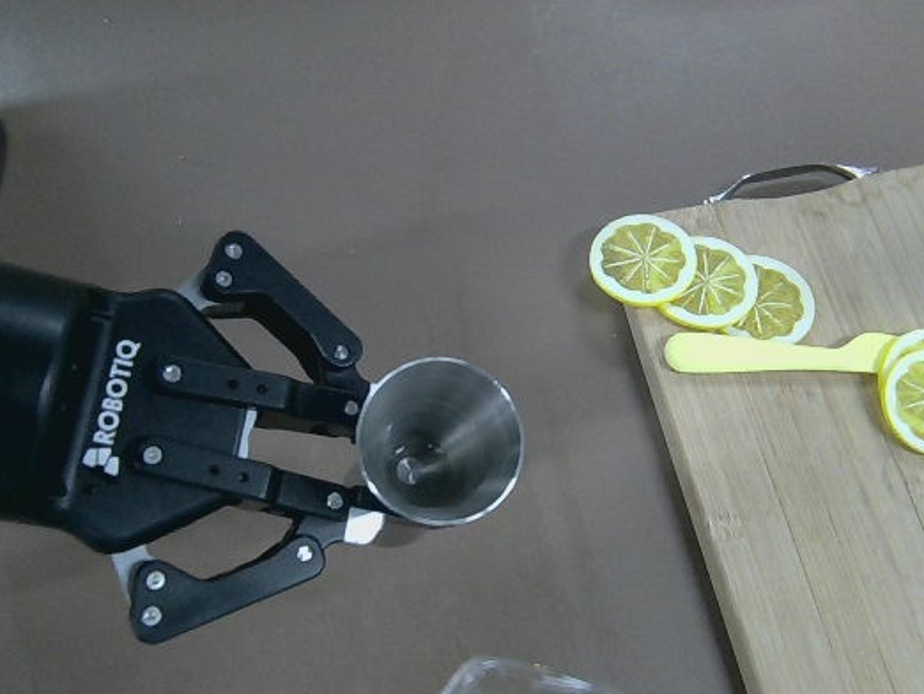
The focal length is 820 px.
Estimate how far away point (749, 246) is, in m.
0.464
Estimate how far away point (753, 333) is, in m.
0.442
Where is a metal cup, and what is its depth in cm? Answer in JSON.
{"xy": [441, 441], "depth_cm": 27.5}
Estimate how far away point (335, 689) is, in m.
0.392
